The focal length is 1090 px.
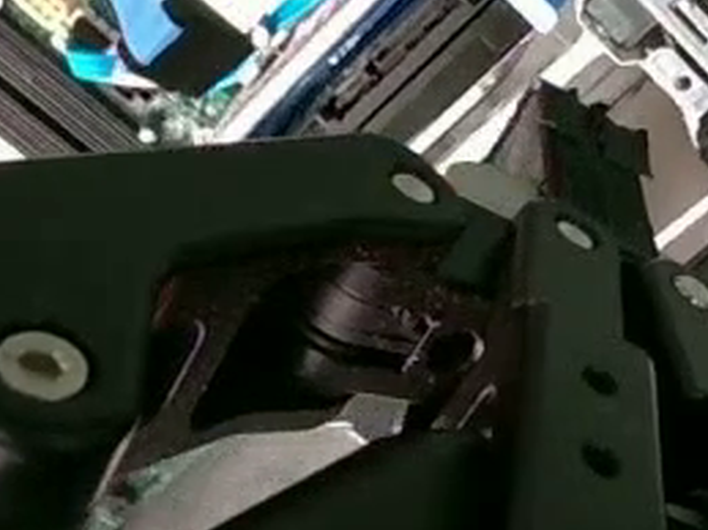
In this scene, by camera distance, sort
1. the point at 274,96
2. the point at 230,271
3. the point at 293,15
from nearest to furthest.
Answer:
the point at 230,271, the point at 274,96, the point at 293,15

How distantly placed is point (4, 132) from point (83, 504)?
1.125 ft

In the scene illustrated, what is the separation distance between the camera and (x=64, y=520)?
0.248ft

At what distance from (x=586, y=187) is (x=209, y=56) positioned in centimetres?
6.4

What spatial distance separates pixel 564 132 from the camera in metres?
0.15

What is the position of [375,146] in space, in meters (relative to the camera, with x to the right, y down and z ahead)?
(0.003, -0.013, 0.120)

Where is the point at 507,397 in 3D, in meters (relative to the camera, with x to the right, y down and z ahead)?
(0.013, 0.011, 0.091)

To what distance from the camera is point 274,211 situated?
0.334ft

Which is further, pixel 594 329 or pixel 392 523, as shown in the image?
pixel 594 329

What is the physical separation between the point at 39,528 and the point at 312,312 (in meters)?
0.04

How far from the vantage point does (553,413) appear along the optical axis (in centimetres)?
8.6

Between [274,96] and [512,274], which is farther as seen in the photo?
[274,96]

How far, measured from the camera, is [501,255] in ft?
0.40

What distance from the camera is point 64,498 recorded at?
7.4 centimetres

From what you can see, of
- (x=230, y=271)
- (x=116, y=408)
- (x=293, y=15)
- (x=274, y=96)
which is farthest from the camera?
(x=293, y=15)

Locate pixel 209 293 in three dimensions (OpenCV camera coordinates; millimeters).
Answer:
(-12, 2, 97)

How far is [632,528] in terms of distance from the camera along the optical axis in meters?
0.08

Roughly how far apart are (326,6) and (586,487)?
0.23m

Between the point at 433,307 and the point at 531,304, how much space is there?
0.01 meters

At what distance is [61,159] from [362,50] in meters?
0.14

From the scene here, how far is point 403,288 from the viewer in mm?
114

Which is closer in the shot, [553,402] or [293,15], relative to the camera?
[553,402]

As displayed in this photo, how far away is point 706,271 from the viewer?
8.53 inches
